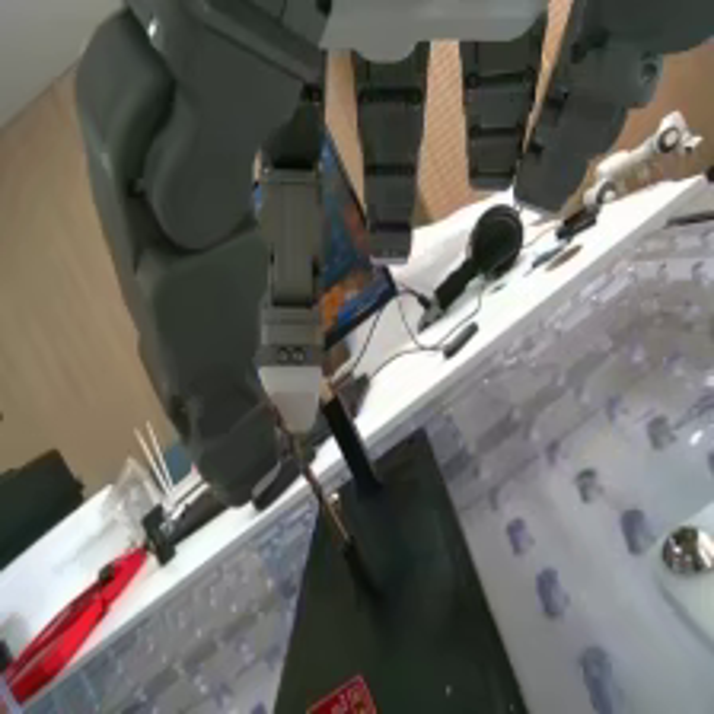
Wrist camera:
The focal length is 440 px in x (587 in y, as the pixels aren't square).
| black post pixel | (352, 441) |
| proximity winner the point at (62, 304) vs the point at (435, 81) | The point at (435, 81). |
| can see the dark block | Y. |
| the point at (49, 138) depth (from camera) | 8.5 feet. |
